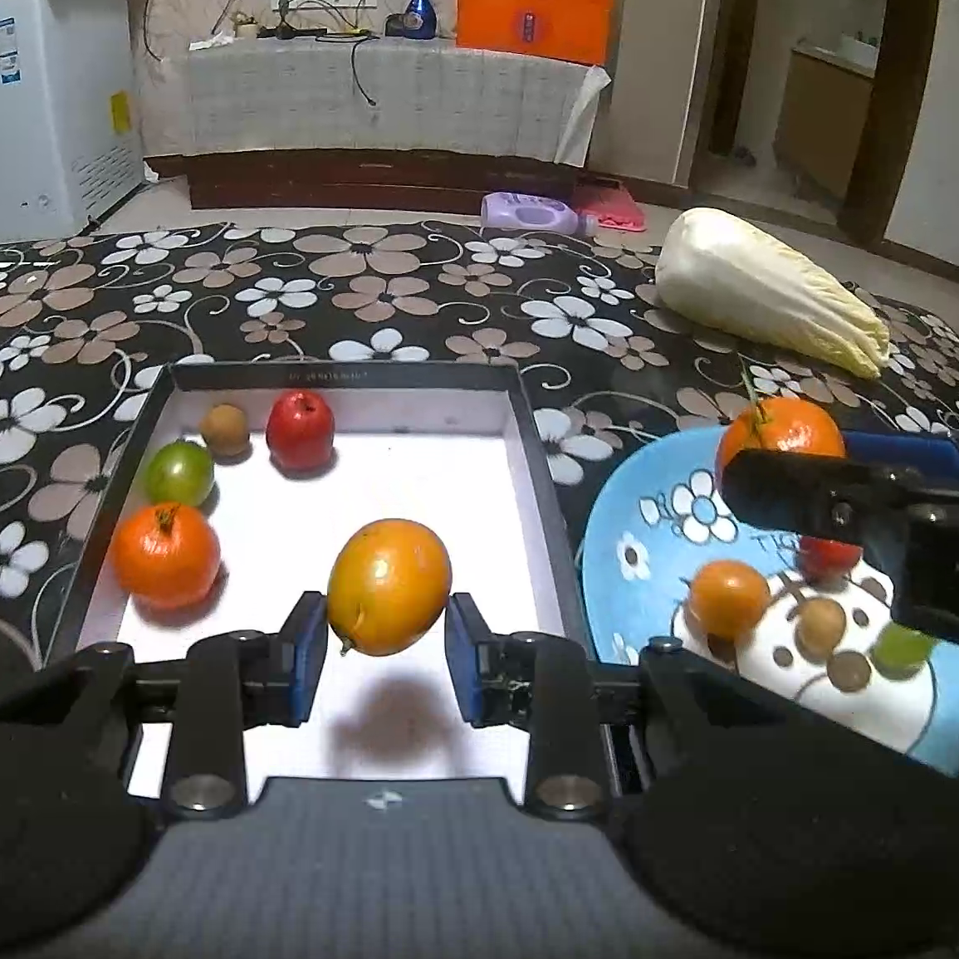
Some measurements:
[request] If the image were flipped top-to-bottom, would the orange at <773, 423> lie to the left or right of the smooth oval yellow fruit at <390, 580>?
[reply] right
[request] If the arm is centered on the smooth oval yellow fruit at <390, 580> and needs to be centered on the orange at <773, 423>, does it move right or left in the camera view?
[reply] right
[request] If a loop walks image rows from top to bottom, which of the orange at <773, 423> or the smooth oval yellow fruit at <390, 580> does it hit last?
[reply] the smooth oval yellow fruit
